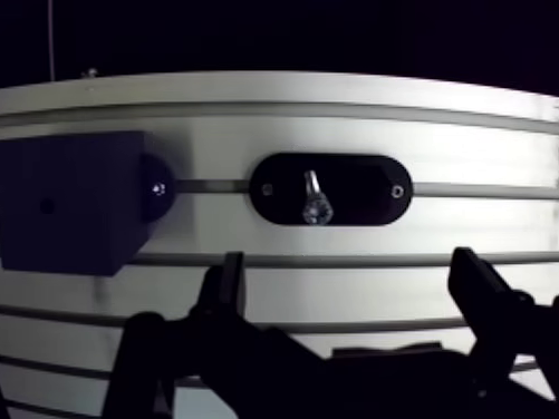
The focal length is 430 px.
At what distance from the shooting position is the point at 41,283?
0.285 m

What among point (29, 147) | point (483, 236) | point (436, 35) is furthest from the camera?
point (483, 236)

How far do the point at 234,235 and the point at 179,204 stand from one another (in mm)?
42

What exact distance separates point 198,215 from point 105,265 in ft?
0.270

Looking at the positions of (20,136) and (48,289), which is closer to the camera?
(20,136)

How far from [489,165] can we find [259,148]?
16.0cm

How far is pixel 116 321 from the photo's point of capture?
0.295 metres

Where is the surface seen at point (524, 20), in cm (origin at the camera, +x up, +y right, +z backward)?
(14.0, 18.2, -25.7)

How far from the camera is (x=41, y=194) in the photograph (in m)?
0.202

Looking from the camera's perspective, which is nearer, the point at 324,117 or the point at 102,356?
the point at 324,117

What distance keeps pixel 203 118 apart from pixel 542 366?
23.1cm

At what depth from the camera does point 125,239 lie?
23.0cm

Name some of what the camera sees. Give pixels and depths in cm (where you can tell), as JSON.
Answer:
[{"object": "black oval holder", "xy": [330, 189]}, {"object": "blue-grey block", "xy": [66, 201], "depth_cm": 20.3}]

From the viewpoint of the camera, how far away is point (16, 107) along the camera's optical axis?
26.0cm

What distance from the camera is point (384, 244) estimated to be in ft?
0.930

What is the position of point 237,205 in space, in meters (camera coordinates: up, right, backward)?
(0.003, -0.027, -0.277)

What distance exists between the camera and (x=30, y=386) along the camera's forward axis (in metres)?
0.303

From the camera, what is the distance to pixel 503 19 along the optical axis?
257 mm
